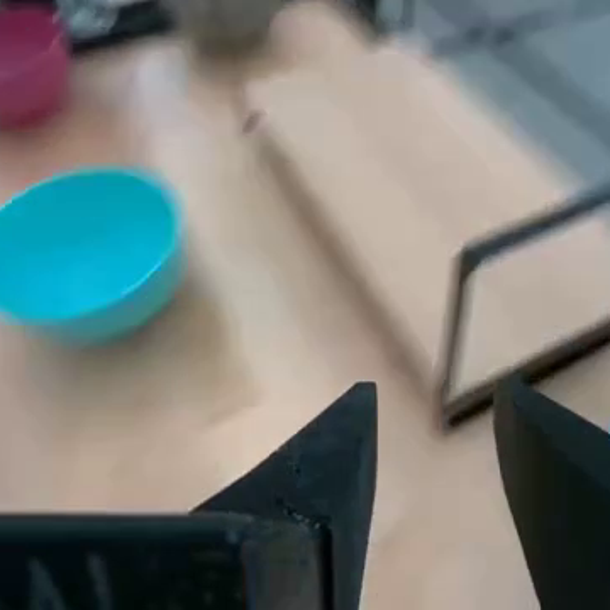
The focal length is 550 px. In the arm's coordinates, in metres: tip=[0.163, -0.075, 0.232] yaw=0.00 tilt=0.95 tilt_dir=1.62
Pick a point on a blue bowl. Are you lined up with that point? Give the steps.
Blue bowl: at (78, 261)
Where the gripper would land if it went straight down: (423, 581)
Offset right in the image: about -0.263 m
Offset up in the image: about 0.224 m
Image right, in the arm's axes = (cos(yaw), sin(yaw)) = (cos(0.00), sin(0.00)) = (1.000, 0.000)
Image up, in the arm's axes = (-sin(yaw), cos(yaw)) = (0.000, 1.000)
Move = offset right * image right + offset up * image up = -0.263 * (1.000, 0.000) + 0.224 * (0.000, 1.000) = (-0.263, 0.224) m
Goal = tip + move = (0.163, -0.075) + (-0.263, 0.224) = (-0.100, 0.149) m
Length of the move = sqrt((-0.263)^2 + 0.224^2) = 0.345 m
Lined up (within 0.02 m)? 0.345 >= 0.02, so no
